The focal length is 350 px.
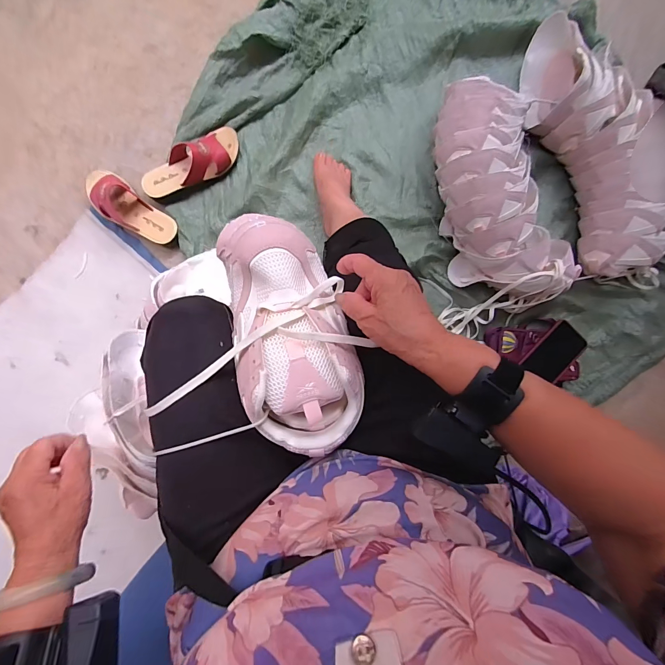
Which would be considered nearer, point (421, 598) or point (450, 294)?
point (421, 598)

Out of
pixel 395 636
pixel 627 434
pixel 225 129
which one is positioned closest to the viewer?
pixel 395 636

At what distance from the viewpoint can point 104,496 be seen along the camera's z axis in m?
0.75

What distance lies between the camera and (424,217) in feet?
2.53

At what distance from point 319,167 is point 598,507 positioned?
0.73m

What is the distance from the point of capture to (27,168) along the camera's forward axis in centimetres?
75.7

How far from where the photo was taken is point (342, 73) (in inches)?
29.98

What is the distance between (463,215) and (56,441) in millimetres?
704

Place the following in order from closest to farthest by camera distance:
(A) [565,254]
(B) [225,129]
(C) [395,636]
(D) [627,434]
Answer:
(C) [395,636], (D) [627,434], (A) [565,254], (B) [225,129]

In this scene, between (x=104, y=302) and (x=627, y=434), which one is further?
(x=104, y=302)

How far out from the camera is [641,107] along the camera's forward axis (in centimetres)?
71.6

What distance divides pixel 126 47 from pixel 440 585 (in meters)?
1.12

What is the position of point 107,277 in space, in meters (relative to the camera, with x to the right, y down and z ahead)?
(-0.482, -0.118, 0.749)

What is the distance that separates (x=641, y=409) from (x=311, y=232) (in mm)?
852

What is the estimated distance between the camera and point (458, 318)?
2.481ft

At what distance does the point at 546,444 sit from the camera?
259 mm

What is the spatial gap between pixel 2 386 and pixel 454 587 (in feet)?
3.06

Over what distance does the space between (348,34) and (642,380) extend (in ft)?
3.38

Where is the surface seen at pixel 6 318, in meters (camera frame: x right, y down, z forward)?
(-0.684, -0.029, 0.733)

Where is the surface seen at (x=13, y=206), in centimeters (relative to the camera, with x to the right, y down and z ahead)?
(-68.7, -27.2, 75.4)

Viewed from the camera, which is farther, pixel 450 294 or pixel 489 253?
pixel 450 294

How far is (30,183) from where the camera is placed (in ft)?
2.49

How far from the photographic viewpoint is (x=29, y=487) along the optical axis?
0.29 metres
